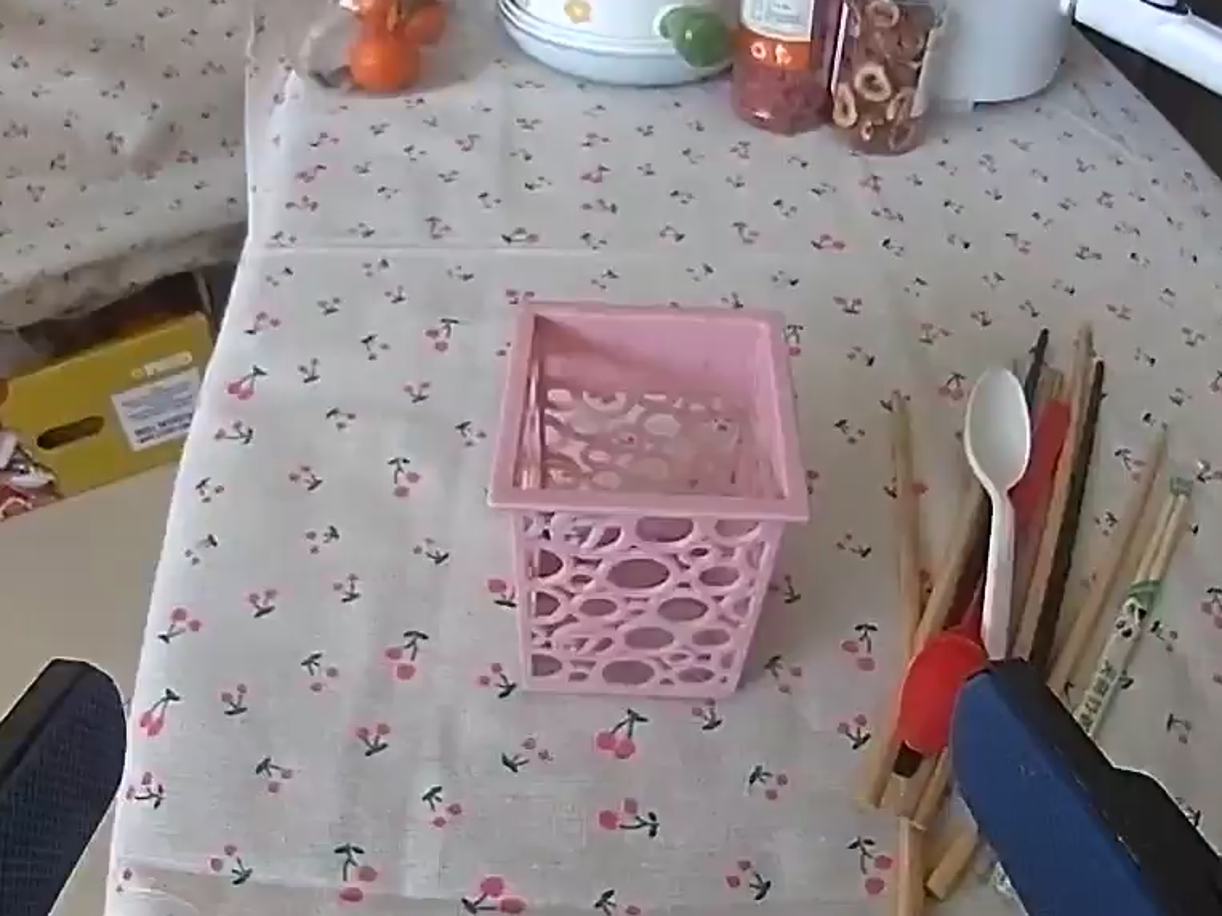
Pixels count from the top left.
Q: How much is the width of the pink perforated basket (centimetres)?
A: The real width of the pink perforated basket is roughly 7.8 centimetres.
Q: Distance of the white spoon from the lens (centimetres)?
A: The camera is separated from the white spoon by 36.6 centimetres.
Q: How long is it, the pink perforated basket (centimetres)?
A: From one end to the other, the pink perforated basket is roughly 11.9 centimetres.
Q: The bowl @ (562, 2) or the pink perforated basket, which one's closer?
A: Between the pink perforated basket and the bowl @ (562, 2), the one that comes first in depth is the pink perforated basket.
